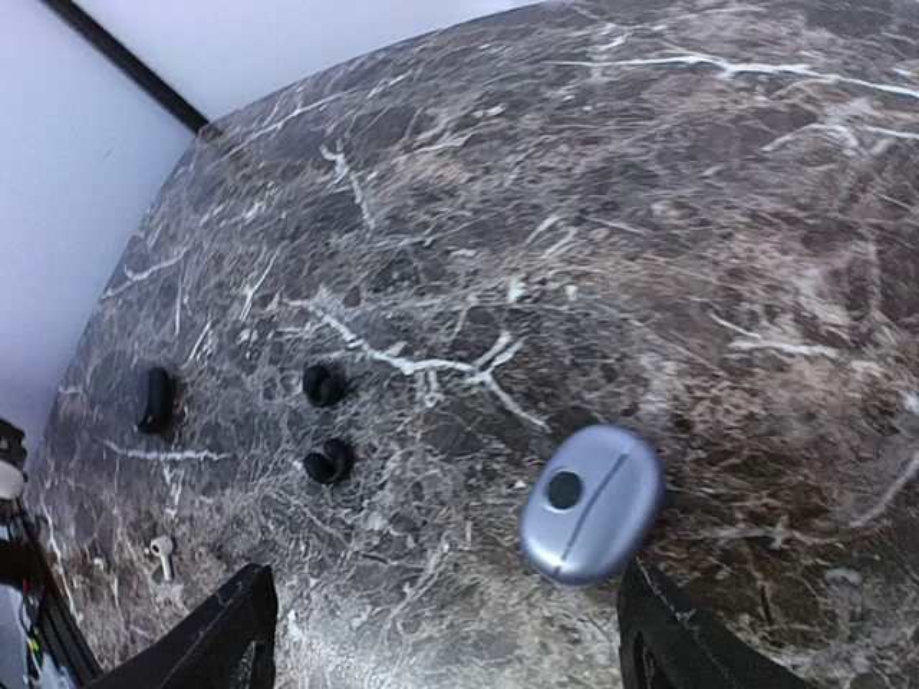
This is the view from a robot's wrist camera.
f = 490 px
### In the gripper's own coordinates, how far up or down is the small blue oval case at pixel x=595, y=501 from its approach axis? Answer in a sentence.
The gripper's vertical error to the small blue oval case at pixel x=595, y=501, expressed in its own frame, is 3.2 cm down.

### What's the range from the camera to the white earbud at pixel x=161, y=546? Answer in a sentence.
Along the camera's viewing axis, the white earbud at pixel x=161, y=546 is 29.5 cm out.

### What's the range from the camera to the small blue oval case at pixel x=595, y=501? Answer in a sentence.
The small blue oval case sits 16.2 cm from the camera.

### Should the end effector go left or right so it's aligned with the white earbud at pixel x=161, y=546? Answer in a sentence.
For alignment with the white earbud at pixel x=161, y=546, the direction of travel is left.

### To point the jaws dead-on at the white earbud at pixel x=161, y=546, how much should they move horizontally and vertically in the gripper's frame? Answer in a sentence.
The sideways and vertical offset from the gripper's axis to the white earbud at pixel x=161, y=546 is 20.7 cm left and 17.1 cm down.

